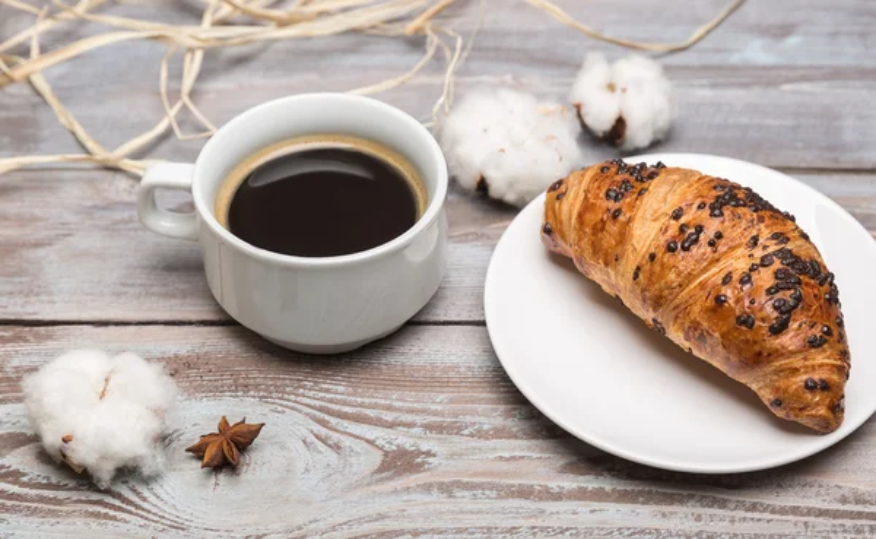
grip width for the white coffee cup @ (x=307, y=281): 9 centimetres
grip width for the dried cotton pod @ (x=101, y=411): 5 centimetres
grip width for the croissant @ (x=711, y=276): 5 centimetres
true length of the black coffee @ (x=324, y=199): 7 centimetres
the white ceramic rim @ (x=337, y=259) max extent: 8 centimetres
the croissant @ (x=711, y=276) ↔ the black coffee @ (x=324, y=199) distance: 14 centimetres
